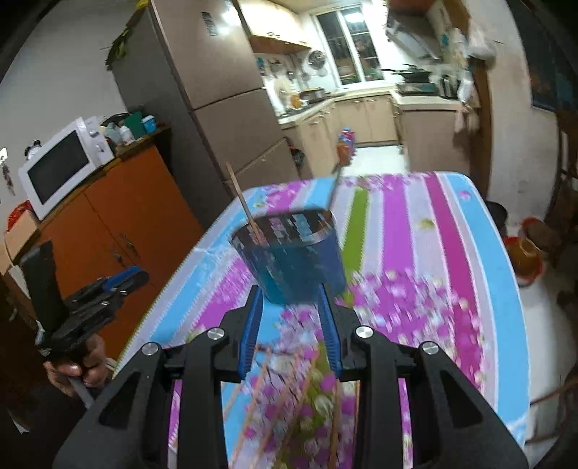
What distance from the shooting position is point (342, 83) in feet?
9.03

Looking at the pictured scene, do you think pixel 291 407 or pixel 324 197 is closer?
pixel 291 407

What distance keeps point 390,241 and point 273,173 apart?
923 mm

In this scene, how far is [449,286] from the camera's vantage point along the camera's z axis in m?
0.28

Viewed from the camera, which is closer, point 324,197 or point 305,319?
point 305,319

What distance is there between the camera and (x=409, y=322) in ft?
0.88

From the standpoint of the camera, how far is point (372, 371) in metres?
0.06

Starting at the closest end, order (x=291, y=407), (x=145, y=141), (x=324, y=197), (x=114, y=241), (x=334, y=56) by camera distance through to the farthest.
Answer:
1. (x=291, y=407)
2. (x=324, y=197)
3. (x=114, y=241)
4. (x=145, y=141)
5. (x=334, y=56)

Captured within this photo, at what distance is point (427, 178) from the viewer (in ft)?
1.70

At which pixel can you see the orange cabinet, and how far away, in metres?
(119, 213), 0.712 metres

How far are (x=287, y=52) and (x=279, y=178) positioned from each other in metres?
2.46

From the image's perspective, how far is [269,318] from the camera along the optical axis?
0.36 m

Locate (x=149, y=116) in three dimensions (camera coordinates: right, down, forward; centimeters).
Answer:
(-63.0, -54.3, 72.8)

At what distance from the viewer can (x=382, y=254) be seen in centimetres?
38.3

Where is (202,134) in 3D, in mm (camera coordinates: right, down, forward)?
(-364, -433, 800)

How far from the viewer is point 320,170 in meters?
2.01

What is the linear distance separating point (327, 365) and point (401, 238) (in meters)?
0.27

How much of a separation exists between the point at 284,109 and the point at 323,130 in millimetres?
706
